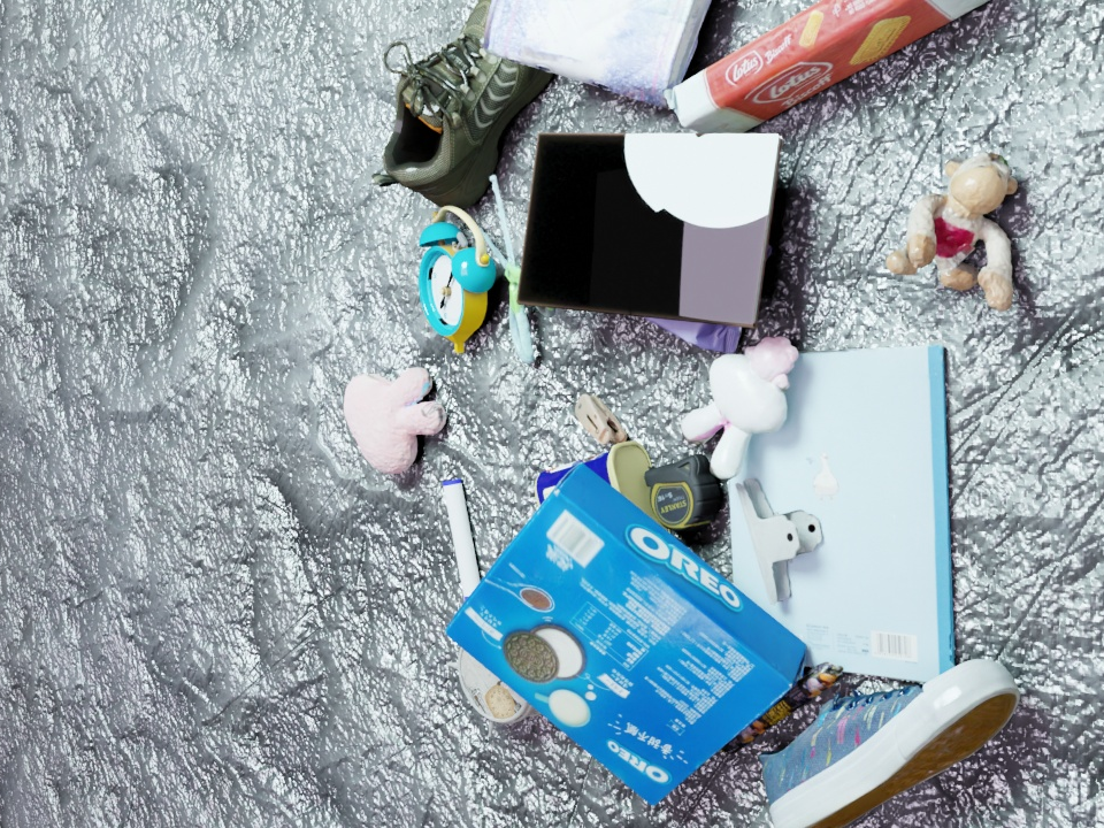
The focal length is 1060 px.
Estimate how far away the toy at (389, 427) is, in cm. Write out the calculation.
Opposite edges: (403, 370), (403, 473)
True size across the view ≈ 10.4 cm
Apparent size = 473 - 370 = 103 px
Depth = focal length * true size / apparent size = 1060 * 10.4 / 103 = 107.0 cm
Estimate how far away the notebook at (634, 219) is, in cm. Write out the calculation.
Opposite edges: (526, 226), (773, 226)
True size across the view ≈ 19.2 cm
Apparent size = 773 - 526 = 247 px
Depth = focal length * true size / apparent size = 1060 * 19.2 / 247 = 82.4 cm
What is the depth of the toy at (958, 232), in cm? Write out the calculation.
Opposite edges: (991, 154), (991, 308)
True size across the view ≈ 10.5 cm
Apparent size = 308 - 154 = 154 px
Depth = focal length * true size / apparent size = 1060 * 10.5 / 154 = 72.3 cm
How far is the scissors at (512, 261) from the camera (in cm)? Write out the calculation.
Opposite edges: (489, 176), (533, 365)
True size across the view ≈ 17.3 cm
Apparent size = sqrt((533 - 489)^2 + (365 - 176)^2) = 194 px
Depth = focal length * true size / apparent size = 1060 * 17.3 / 194 = 94.5 cm
